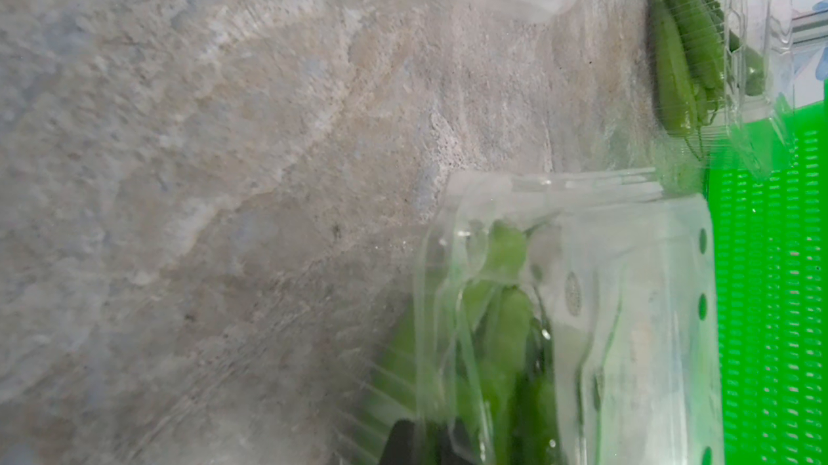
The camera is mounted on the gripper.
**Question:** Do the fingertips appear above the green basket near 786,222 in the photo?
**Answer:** No.

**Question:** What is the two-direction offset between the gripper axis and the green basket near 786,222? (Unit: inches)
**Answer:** Shift 11 in to the right and 4 in down.

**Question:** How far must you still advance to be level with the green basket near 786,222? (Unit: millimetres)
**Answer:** 238 mm.

